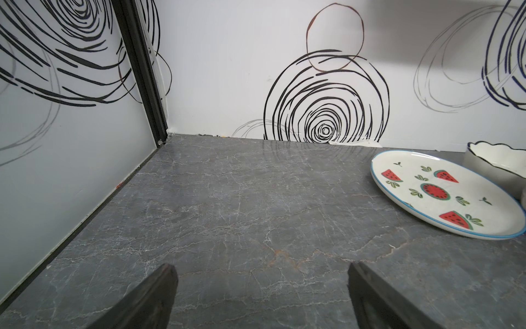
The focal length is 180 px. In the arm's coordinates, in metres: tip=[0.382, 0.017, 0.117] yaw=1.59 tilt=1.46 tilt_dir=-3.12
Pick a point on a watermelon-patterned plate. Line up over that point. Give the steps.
Watermelon-patterned plate: at (443, 193)
Where the gripper would land: below the image
Error right in the image ≈ 0.319 m
Error up in the image ≈ 0.187 m
Image right, in the arm's axes = (cos(yaw), sin(yaw)) = (cos(1.59), sin(1.59)) = (-0.019, 1.000)
Image up, in the arm's axes = (-sin(yaw), cos(yaw)) = (-1.000, -0.019)
Move = error right × image right + error up × image up = 0.319 × (-0.019, 1.000) + 0.187 × (-1.000, -0.019) = (-0.193, 0.315) m
New position = tip + move = (0.382, 0.017) + (-0.193, 0.315) = (0.189, 0.332) m
Distance to move = √((-0.193)² + 0.315²) = 0.369 m
Lined up before the move (within 0.02 m)? 0.369 ≥ 0.02, so no
